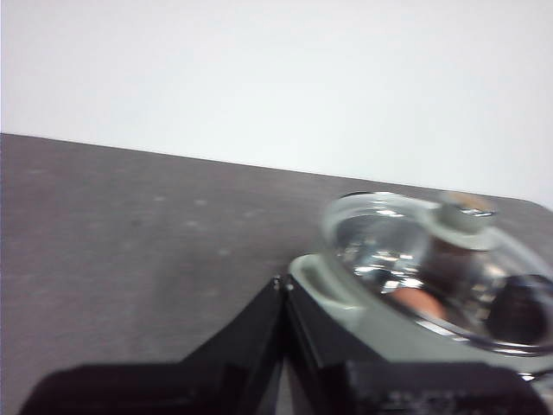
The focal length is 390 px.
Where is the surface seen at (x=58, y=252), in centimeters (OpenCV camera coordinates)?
(-25.6, 5.1, 45.0)

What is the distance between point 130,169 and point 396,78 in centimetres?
56.8

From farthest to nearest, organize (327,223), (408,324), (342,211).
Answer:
(342,211) → (327,223) → (408,324)

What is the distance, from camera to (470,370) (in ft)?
0.18

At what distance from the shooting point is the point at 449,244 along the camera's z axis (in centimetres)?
33.8

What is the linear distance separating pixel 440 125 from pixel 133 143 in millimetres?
682

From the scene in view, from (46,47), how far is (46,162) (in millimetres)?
192

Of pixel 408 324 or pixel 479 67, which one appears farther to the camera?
pixel 479 67

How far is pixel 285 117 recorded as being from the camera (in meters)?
0.82

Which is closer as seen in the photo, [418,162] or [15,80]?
[15,80]

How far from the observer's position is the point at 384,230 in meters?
0.46

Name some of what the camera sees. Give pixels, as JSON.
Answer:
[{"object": "egg", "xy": [419, 301]}]

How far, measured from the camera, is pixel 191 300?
43.3 centimetres

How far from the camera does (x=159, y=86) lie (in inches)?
28.68

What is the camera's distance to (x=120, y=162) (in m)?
0.70

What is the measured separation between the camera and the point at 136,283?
0.44 meters

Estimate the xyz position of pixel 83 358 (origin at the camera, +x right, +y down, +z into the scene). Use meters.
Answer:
(-0.171, 0.129, 0.338)

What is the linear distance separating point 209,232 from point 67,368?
27.2cm
